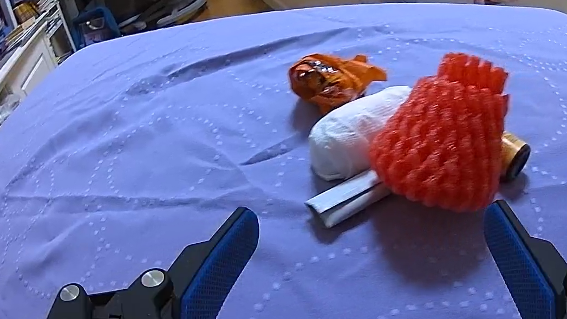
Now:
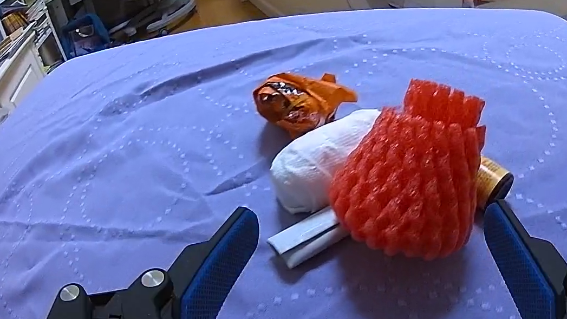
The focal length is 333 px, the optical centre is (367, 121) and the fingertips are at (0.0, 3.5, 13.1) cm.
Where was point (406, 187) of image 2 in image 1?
[444, 142]
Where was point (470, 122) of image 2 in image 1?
[497, 89]
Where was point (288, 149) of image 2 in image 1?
[328, 118]
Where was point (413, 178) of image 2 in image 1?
[450, 134]
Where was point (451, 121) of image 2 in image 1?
[482, 86]
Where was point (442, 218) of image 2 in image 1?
[474, 172]
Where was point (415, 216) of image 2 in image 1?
[452, 168]
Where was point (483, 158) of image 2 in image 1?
[504, 131]
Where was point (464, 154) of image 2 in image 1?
[493, 116]
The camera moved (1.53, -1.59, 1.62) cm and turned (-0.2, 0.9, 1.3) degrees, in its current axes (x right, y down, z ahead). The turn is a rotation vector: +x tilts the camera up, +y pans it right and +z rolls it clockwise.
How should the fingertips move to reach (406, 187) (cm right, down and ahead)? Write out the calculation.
Same point in image 1: (444, 142)
Lens distortion: small
Without the rotation = (444, 142) rotated by (0.2, -0.9, -1.3) degrees = (439, 139)
Disparity in y = 139 - 187 = -48 px
Pixels from centre = 139 - 121 = 18 px
Depth = (focal length * move down - pixels from centre * move ahead) / disparity = (333 * (-1.59) - 18 * 1.62) / (-48) = (-529.47 - 29.16) / (-48) = -558.63 / (-48) = 11.6 cm
Right of the camera = (x - centre x) * depth / focal length = (406 - 367) * 11.6 / 333 = 1.4 cm
Down from the camera = (y - centre y) * depth / focal length = (187 - 121) * 11.6 / 333 = 2.3 cm
From the fingertips = (right, down, depth) - fingertips = (1.4, 2.3, 11.6) - (0.0, 3.5, 13.1) = (1.4, -1.2, -1.5) cm
If I closed now, would that point be between the fingertips? maybe
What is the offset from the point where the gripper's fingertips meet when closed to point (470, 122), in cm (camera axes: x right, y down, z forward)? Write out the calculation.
Same point in image 1: (497, 89)
Lens distortion: small
Without the rotation = (497, 89) rotated by (0.2, -0.9, -1.3) degrees = (490, 85)
Disparity in y = 85 - 122 = -37 px
Pixels from centre = 85 - 121 = -36 px
Depth = (focal length * move down - pixels from centre * move ahead) / disparity = (333 * (-1.59) - (-36) * 1.62) / (-37) = (-529.47 - (-58.32)) / (-37) = -471.15 / (-37) = 12.7 cm
Right of the camera = (x - centre x) * depth / focal length = (470 - 367) * 12.7 / 333 = 3.9 cm
Down from the camera = (y - centre y) * depth / focal length = (122 - 121) * 12.7 / 333 = 0.0 cm
From the fingertips = (right, down, depth) - fingertips = (3.9, 0.0, 12.7) - (0.0, 3.5, 13.1) = (3.9, -3.5, -0.4) cm
If I closed now, would that point be between the fingertips? no
